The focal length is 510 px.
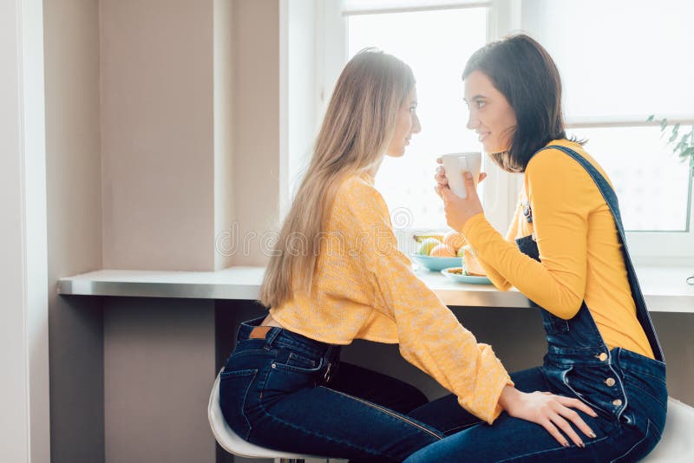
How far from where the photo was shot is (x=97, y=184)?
145 centimetres

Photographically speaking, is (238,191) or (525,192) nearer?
(525,192)

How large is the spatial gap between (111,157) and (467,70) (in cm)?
101

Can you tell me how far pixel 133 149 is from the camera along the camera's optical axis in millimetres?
1444

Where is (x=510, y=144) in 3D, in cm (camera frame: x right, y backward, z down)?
(33, -104, -18)

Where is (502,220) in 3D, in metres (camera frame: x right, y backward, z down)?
(0.49, -1.60, -0.03)

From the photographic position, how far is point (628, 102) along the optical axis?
5.09 ft

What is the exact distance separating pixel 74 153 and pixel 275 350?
83cm

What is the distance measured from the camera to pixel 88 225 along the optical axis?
1415 millimetres

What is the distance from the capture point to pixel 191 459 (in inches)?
57.7

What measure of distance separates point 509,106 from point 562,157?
173 mm

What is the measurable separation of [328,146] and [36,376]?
89 centimetres

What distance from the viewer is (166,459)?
147 centimetres

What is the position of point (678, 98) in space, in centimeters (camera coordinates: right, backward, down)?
(101, -154, -40)

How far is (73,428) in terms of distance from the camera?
1.37 m

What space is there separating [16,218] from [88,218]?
0.26m

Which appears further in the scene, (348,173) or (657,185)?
(657,185)

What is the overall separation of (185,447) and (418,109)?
126 centimetres

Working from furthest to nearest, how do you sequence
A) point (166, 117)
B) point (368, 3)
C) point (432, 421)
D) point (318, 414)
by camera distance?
1. point (368, 3)
2. point (166, 117)
3. point (432, 421)
4. point (318, 414)

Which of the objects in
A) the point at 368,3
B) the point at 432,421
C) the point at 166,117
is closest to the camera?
the point at 432,421

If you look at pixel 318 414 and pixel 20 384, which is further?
pixel 20 384

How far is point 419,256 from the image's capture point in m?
1.43

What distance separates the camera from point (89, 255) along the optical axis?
1426 millimetres
